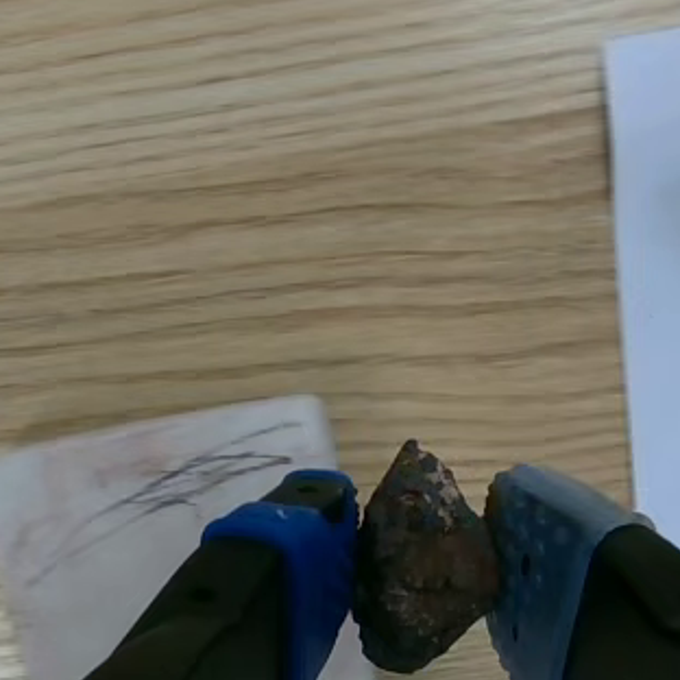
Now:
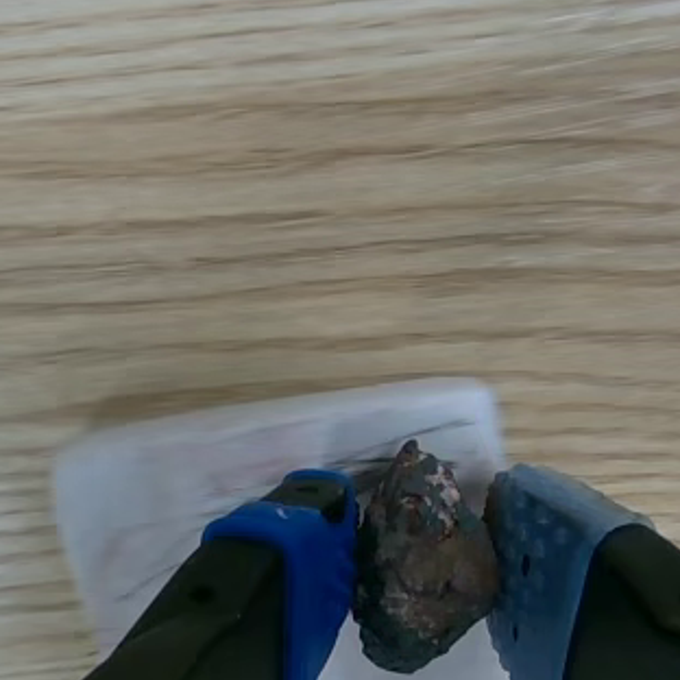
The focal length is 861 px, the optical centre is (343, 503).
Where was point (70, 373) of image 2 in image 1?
[1, 404]
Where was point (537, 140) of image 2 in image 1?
[345, 208]
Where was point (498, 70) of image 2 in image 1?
[309, 158]
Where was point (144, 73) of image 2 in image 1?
[50, 175]
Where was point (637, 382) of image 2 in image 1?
[456, 398]
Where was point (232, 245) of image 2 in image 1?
[119, 298]
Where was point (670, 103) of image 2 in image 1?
[445, 174]
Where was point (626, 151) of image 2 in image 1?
[417, 212]
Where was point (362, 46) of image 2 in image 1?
[206, 147]
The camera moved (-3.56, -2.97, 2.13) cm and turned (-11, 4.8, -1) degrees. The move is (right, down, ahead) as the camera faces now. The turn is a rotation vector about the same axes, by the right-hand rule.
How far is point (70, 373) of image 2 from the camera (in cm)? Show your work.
Same point in image 1: (1, 404)
Lens distortion: small
Corrected for the turn = (1, 404) rotated by (11, -4.8, 1) degrees = (-100, 216)
Disparity in x = -100 - 70 = -170 px
Pixels from centre = -100 - 343 = -443 px
Depth = (focal length · move right - pixels from centre · move ahead) / disparity = (861 · (-3.56) - (-443) · 2.13) / (-170) = (-3065.16 - (-943.59)) / (-170) = -2121.57 / (-170) = 12.5 cm
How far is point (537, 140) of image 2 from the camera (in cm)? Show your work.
Same point in image 1: (345, 208)
Lens distortion: small
Corrected for the turn = (345, 208) rotated by (11, -4.8, 1) degrees = (277, 6)
Disparity in x = 277 - 537 = -260 px
Pixels from centre = 277 - 343 = -66 px
Depth = (focal length · move right - pixels from centre · move ahead) / disparity = (861 · (-3.56) - (-66) · 2.13) / (-260) = (-3065.16 - (-140.58)) / (-260) = -2924.58 / (-260) = 11.2 cm
